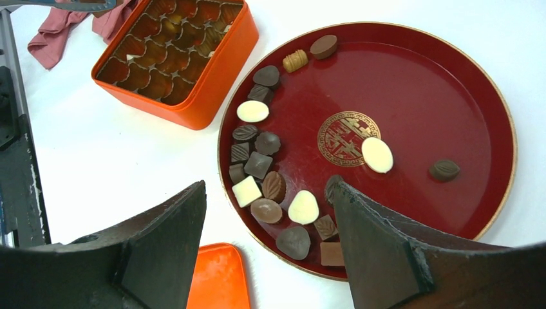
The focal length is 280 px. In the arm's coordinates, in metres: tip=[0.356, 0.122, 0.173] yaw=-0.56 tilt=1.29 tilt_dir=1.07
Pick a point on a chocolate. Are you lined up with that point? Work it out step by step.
Chocolate: pixel (292, 241)
Where the gripper would land if lowered straight down: (301, 226)
Gap right in the picture: about -0.009 m
Gap up in the picture: about -0.014 m
Picture right, in the arm's axes = (cos(yaw), sin(yaw)) = (cos(-0.56), sin(-0.56)) = (0.847, -0.531)
Picture up, in the arm's axes = (-sin(yaw), cos(yaw)) = (0.531, 0.847)
Move = gap right * picture right + gap up * picture up = -0.009 * (0.847, -0.531) + (-0.014) * (0.531, 0.847) = (-0.015, -0.007) m
Goal = tip + move = (0.356, 0.122) + (-0.015, -0.007) = (0.341, 0.115) m
Distance to move = sqrt((-0.015)^2 + (-0.007)^2) = 0.017 m
Lined up (within 0.02 m)? 0.017 < 0.02, so yes
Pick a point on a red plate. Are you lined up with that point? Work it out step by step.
Red plate: pixel (398, 87)
Where the gripper would land if lowered straight down: (301, 226)
Gap right in the picture: about 0.121 m
Gap up in the picture: about 0.159 m
Picture right, in the arm's axes = (cos(yaw), sin(yaw)) = (cos(-0.56), sin(-0.56)) = (0.847, -0.531)
Picture up, in the arm's axes = (-sin(yaw), cos(yaw)) = (0.531, 0.847)
Move = gap right * picture right + gap up * picture up = 0.121 * (0.847, -0.531) + 0.159 * (0.531, 0.847) = (0.187, 0.070) m
Goal = tip + move = (0.356, 0.122) + (0.187, 0.070) = (0.543, 0.192) m
Distance to move = sqrt(0.187^2 + 0.070^2) = 0.200 m
Lined up (within 0.02 m)? 0.200 >= 0.02, so no
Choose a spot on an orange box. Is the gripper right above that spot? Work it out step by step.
Orange box: pixel (158, 69)
Where the gripper would land if lowered straight down: (301, 226)
Gap right in the picture: about -0.189 m
Gap up in the picture: about 0.218 m
Picture right, in the arm's axes = (cos(yaw), sin(yaw)) = (cos(-0.56), sin(-0.56)) = (0.847, -0.531)
Picture up, in the arm's axes = (-sin(yaw), cos(yaw)) = (0.531, 0.847)
Move = gap right * picture right + gap up * picture up = -0.189 * (0.847, -0.531) + 0.218 * (0.531, 0.847) = (-0.044, 0.285) m
Goal = tip + move = (0.356, 0.122) + (-0.044, 0.285) = (0.312, 0.407) m
Distance to move = sqrt((-0.044)^2 + 0.285^2) = 0.288 m
Lined up (within 0.02 m)? 0.288 >= 0.02, so no
